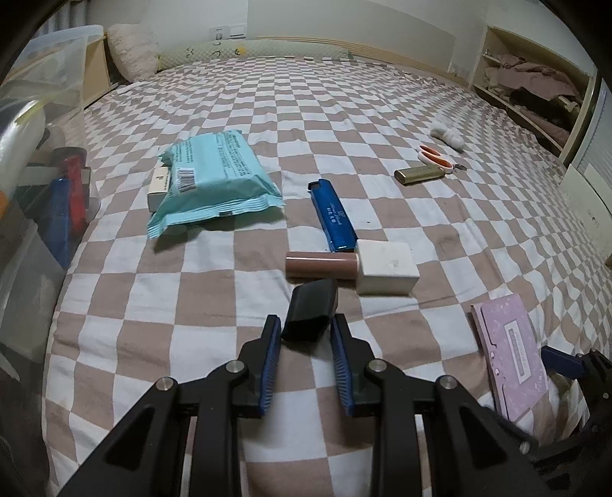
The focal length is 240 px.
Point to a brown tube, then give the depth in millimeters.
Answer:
[321,265], 141 millimeters

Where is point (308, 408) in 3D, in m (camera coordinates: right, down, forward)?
(0.003, 0.073, 0.101)

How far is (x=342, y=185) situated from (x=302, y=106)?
243 mm

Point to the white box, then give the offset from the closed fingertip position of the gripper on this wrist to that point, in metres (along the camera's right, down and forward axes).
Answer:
[384, 273], offset (0.049, -0.028, 0.004)

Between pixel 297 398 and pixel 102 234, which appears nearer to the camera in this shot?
pixel 297 398

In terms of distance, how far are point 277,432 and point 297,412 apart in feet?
0.047

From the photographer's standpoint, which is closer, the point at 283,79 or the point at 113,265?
the point at 113,265

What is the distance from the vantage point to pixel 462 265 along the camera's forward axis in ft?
0.538

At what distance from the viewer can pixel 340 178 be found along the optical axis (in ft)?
0.715

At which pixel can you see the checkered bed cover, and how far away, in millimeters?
(214, 283), 142 millimeters

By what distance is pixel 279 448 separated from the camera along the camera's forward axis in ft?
0.283

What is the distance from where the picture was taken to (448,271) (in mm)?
160

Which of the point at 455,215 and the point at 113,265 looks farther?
the point at 455,215

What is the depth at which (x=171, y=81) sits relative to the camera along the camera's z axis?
48.9 cm

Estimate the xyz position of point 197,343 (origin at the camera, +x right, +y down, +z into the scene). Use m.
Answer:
(-0.059, 0.046, 0.117)

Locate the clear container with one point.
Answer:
[34, 183]

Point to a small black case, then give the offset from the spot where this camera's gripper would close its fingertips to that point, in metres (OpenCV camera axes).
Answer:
(309,311), offset (0.003, -0.011, -0.021)

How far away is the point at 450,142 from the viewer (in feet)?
1.062

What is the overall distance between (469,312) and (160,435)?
188 mm

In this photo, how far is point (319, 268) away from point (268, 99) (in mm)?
387

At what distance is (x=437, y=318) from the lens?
135mm

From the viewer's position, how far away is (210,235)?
164mm
